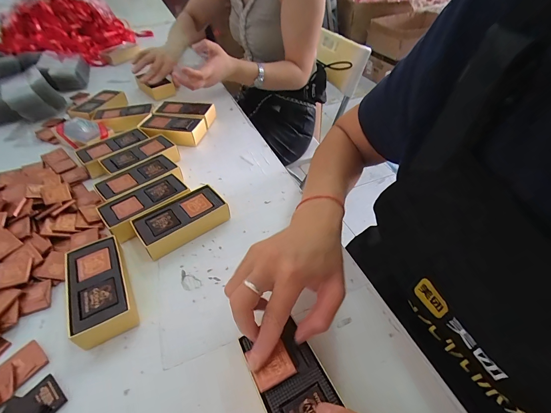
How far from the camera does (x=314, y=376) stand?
0.240m

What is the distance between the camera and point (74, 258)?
0.335 metres

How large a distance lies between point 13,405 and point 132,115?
0.499m

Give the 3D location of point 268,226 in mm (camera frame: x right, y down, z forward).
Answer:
(-10, 27, 402)

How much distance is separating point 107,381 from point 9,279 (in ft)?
0.568

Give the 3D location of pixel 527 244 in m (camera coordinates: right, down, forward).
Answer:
(0.197, 0.030, 0.229)

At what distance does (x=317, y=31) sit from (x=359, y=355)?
0.784m

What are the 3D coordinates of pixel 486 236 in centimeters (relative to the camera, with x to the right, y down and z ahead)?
(17.6, 2.5, 24.5)

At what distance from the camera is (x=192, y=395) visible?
26.0cm

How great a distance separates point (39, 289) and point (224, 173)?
0.286 meters

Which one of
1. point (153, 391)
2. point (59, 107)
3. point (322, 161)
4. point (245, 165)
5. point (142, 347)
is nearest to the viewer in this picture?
point (153, 391)

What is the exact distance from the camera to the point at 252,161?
514mm

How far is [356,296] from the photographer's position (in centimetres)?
32.2

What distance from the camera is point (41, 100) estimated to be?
0.668 m

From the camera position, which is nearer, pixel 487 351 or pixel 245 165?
pixel 487 351

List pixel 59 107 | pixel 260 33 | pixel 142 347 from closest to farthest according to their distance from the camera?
pixel 142 347
pixel 59 107
pixel 260 33

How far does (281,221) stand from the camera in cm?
40.9

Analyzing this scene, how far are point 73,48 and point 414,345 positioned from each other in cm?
125.9

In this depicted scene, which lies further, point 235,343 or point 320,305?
point 235,343

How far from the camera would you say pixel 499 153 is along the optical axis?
220mm

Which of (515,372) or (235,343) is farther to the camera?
(235,343)

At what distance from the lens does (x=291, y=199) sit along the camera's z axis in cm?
43.9

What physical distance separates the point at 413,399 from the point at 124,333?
0.920 ft
